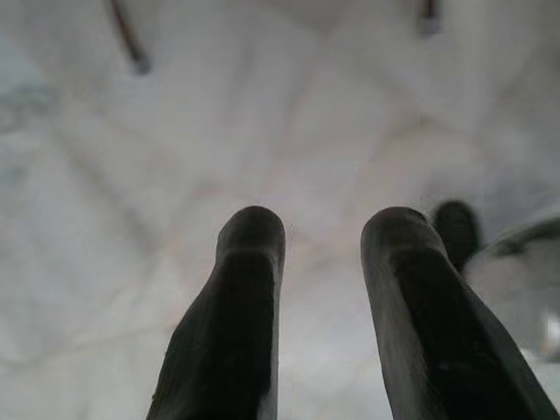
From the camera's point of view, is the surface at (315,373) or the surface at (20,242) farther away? surface at (20,242)
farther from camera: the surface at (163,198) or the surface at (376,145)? surface at (163,198)
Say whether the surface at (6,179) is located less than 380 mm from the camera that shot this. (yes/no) No
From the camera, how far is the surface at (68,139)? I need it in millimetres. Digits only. 823
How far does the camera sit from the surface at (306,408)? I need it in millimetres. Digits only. 660
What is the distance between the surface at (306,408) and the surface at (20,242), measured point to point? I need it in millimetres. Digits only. 655
